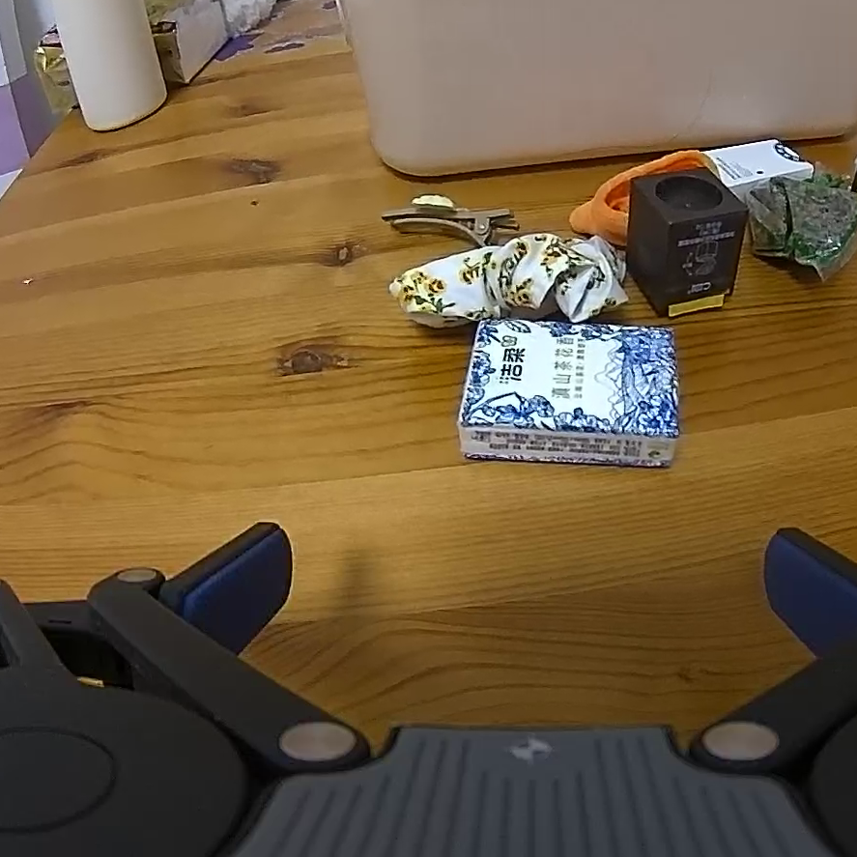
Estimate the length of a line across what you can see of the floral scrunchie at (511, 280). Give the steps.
True size ~ 2.5 cm
Opposite edges: (505, 241), (509, 315)
Size in pixels = sqrt((509 - 505)**2 + (315 - 241)**2) = 74 px
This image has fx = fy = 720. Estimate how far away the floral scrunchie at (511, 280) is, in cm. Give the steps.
Distance = focal length * true size / size in pixels = 720 * 2.5 / 74 = 24.3 cm
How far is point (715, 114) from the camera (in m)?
0.330
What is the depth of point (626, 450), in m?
0.206
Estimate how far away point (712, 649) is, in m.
0.171
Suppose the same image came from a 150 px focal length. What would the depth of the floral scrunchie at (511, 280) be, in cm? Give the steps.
Distance = focal length * true size / size in pixels = 150 * 2.5 / 74 = 5.1 cm
